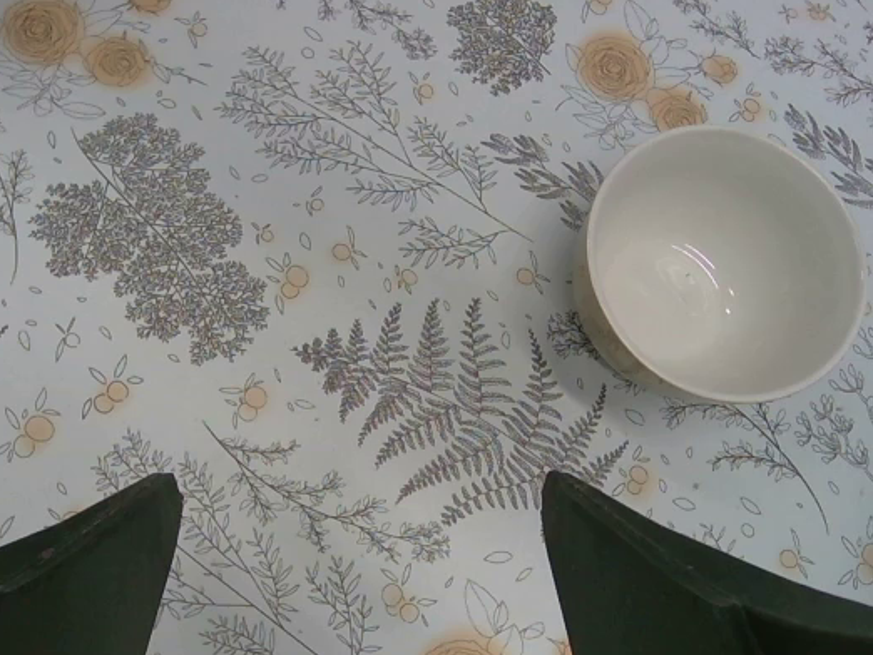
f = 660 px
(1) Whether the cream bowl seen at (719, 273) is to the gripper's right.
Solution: yes
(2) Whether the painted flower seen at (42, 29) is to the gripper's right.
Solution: no
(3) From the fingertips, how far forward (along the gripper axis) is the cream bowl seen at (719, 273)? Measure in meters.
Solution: Counting only the direction the gripper points, the cream bowl seen at (719, 273) is ahead of the jaw tips by 0.170 m.
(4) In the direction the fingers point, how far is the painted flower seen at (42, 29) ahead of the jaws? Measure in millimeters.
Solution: Moving straight along its axis, the tool tip reaches the level of the painted flower seen at (42, 29) after 263 mm.
